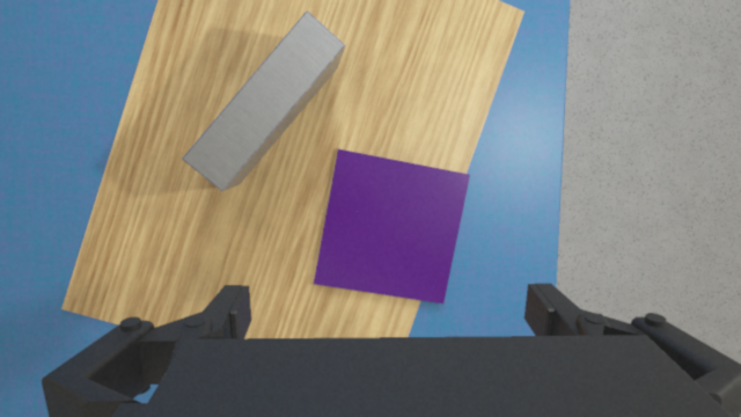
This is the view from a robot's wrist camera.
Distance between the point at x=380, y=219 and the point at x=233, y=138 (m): 0.120
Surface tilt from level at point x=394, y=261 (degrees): 0
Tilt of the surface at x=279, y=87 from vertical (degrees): 90
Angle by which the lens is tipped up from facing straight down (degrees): 10
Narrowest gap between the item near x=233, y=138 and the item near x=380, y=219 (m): 0.034
